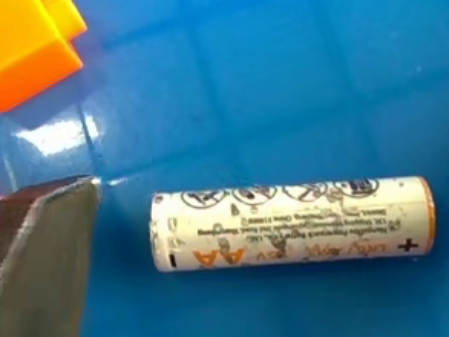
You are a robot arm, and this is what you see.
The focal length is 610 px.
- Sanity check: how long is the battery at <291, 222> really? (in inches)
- about 1.9 inches
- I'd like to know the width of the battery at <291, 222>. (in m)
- about 0.014 meters
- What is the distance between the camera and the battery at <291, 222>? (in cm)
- about 10.2 centimeters
